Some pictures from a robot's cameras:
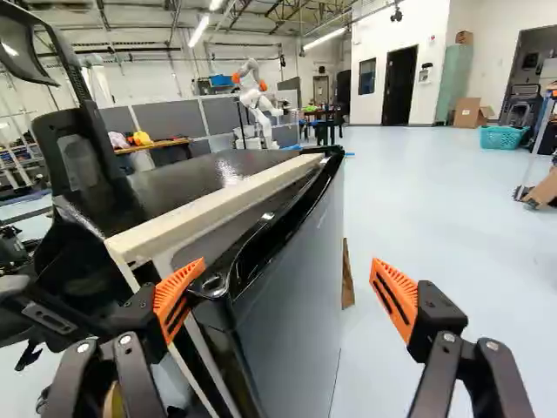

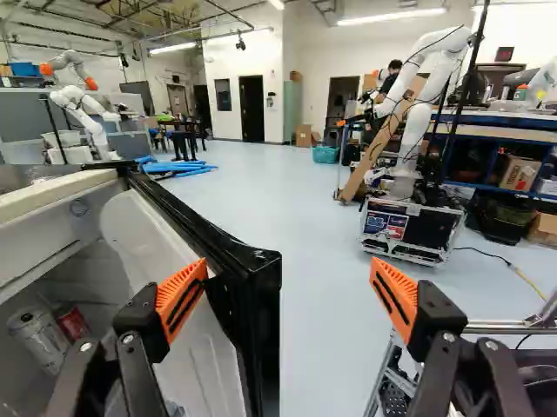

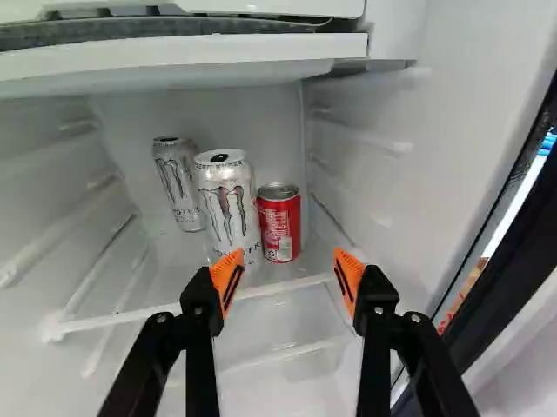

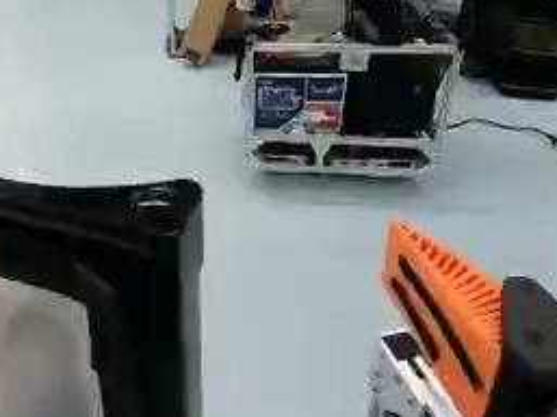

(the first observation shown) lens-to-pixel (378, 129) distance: 6.6 meters
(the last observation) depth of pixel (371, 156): 1.6 meters
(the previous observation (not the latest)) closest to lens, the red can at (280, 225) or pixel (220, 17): pixel (220, 17)
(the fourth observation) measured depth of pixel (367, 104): 1.5 meters
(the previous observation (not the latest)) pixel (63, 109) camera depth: 0.3 meters
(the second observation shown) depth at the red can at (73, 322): 0.5 meters
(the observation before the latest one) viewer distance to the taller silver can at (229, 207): 0.2 meters
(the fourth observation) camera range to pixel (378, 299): 1.3 meters
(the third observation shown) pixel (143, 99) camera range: 0.3 meters
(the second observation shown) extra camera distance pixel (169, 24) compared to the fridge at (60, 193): 5.8 meters
